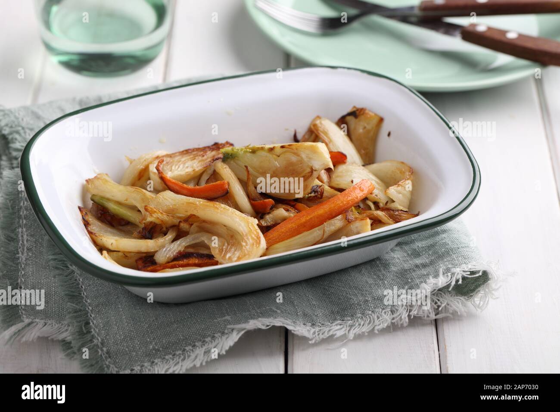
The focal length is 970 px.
* **the roasted fennel slice @ column 280, row 167 grasp width:** 0.03 metres
* **the white enamel dish @ column 245, row 124 size along longest axis:** 0.24 metres
* **length of the roasted carrot stick @ column 319, row 213:** 0.06 metres
* **camera depth of the roasted carrot stick @ column 319, row 213:** 0.47 metres
